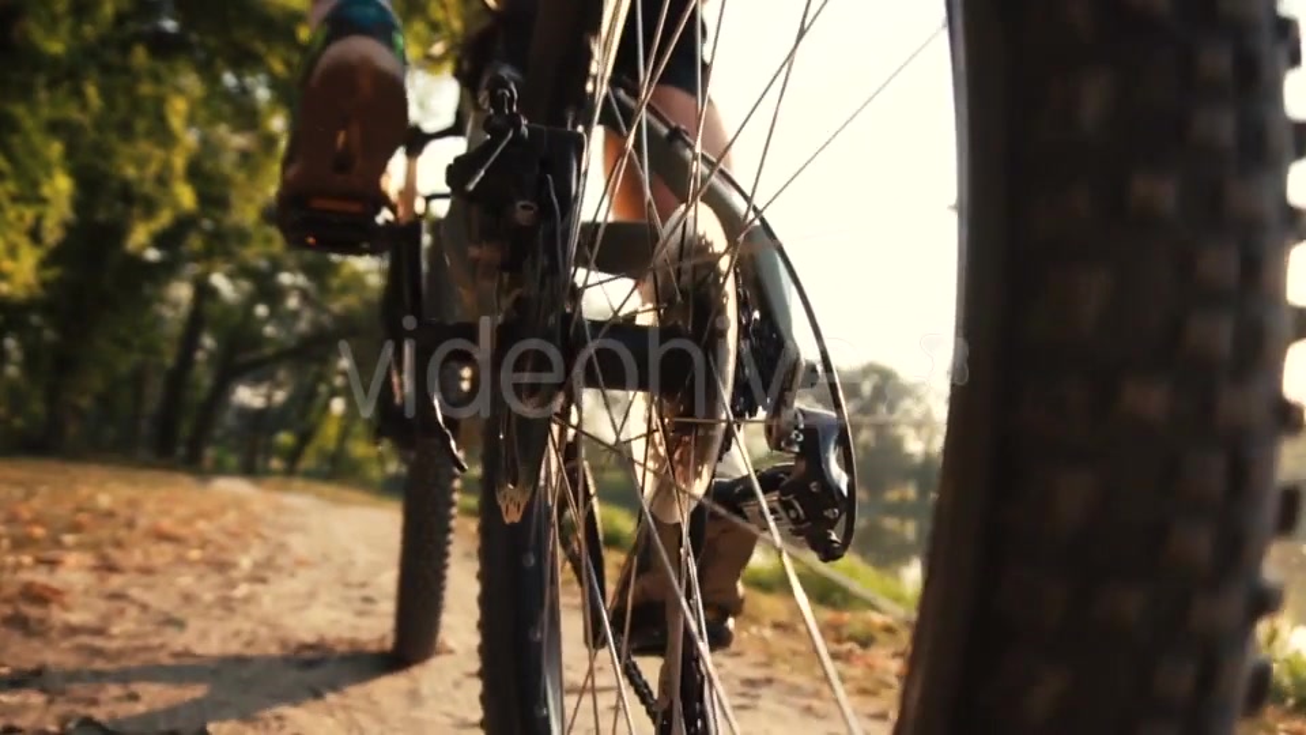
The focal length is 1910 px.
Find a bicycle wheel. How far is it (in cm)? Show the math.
Pixel: (425, 550)
Endpoints: (411, 664), (436, 441)
Apparent size = √((436 − 411)² + (664 − 441)²) = 224 px
Actual size ≈ 32.0 cm
Depth = focal length × actual size / apparent size = 1910 × 32.0 / 224 = 272.9 cm
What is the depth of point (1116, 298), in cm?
106.0
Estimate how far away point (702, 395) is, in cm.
156.9
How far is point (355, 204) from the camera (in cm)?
202.8
